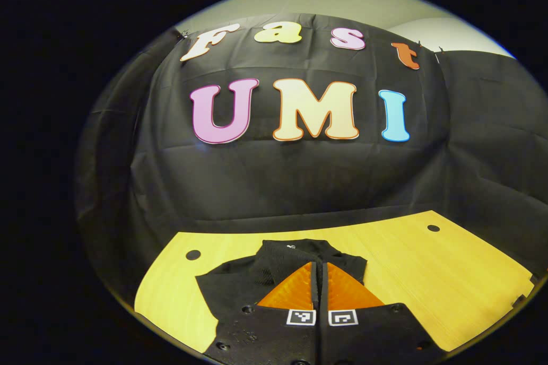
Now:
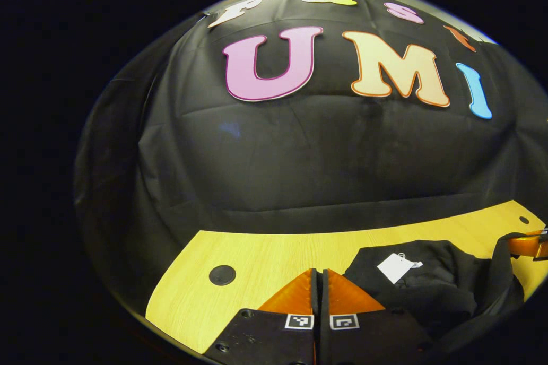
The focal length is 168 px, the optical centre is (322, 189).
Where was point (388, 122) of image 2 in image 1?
[303, 157]
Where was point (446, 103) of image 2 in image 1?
[355, 135]
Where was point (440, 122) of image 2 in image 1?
[347, 152]
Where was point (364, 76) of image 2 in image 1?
[283, 124]
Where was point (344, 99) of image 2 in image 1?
[270, 142]
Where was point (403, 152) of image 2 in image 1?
[314, 178]
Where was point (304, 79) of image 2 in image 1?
[243, 129]
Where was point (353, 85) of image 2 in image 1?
[274, 133]
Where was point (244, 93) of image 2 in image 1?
[205, 137]
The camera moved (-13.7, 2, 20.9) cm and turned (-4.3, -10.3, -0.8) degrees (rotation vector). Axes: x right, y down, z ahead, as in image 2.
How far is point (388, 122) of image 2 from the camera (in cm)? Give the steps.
In image 1: (303, 157)
Lens distortion: too large to triangulate
Depth ~ 37.5 cm
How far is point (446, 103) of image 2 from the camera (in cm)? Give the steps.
In image 1: (355, 135)
Lens distortion: too large to triangulate
Depth ~ 34.3 cm
